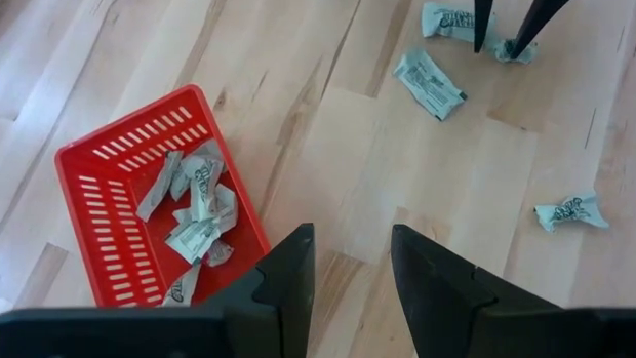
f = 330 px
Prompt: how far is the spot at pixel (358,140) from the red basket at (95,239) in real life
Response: Straight line: 20.3 cm.

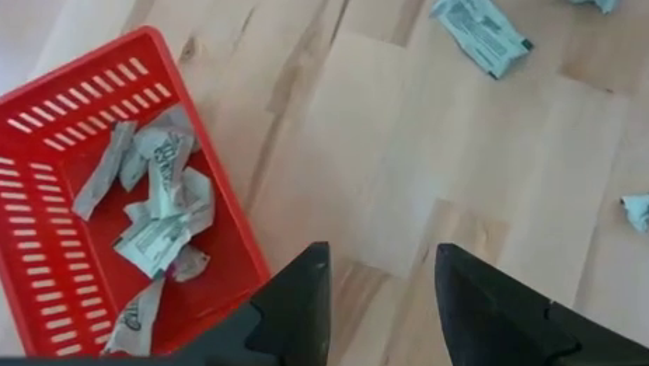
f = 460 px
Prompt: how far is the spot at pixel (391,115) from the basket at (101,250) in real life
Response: Straight line: 18.5 cm.

